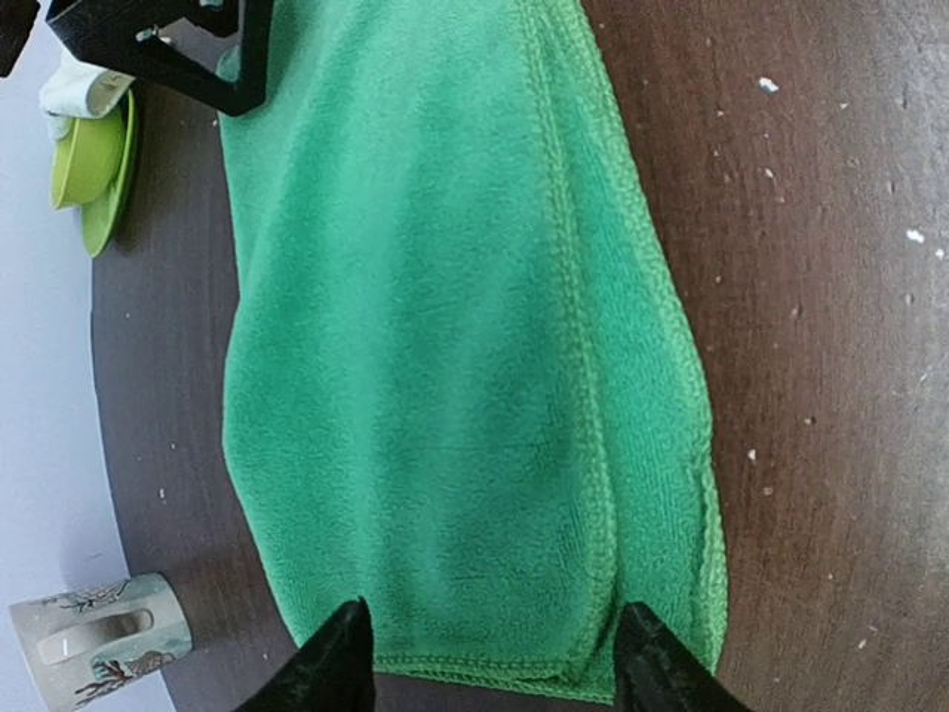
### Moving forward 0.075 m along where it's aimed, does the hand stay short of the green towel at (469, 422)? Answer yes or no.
no

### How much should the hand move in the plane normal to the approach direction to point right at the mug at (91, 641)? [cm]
left: 28.0 cm and down: 18.4 cm

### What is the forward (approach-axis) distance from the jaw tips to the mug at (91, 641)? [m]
approximately 0.072 m

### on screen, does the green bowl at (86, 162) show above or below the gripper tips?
above

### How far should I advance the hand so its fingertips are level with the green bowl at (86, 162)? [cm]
approximately 25.1 cm

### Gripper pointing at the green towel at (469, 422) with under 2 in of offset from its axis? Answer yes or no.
yes

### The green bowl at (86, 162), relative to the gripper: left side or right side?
left

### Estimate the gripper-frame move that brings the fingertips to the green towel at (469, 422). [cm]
left: 0.6 cm, up: 2.2 cm and forward: 4.9 cm

